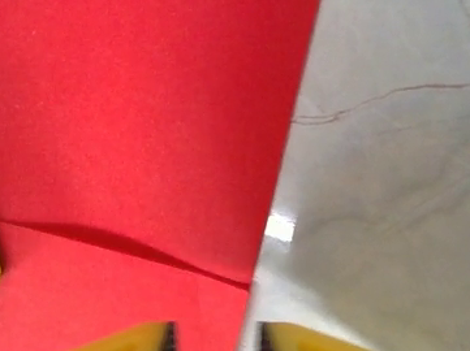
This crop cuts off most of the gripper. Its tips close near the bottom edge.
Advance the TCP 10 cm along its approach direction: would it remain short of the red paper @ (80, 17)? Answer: no
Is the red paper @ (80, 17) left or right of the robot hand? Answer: Looks like left.
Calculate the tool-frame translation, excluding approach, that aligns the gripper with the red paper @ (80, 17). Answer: Move the gripper 3.0 cm to the left and 5.0 cm up.
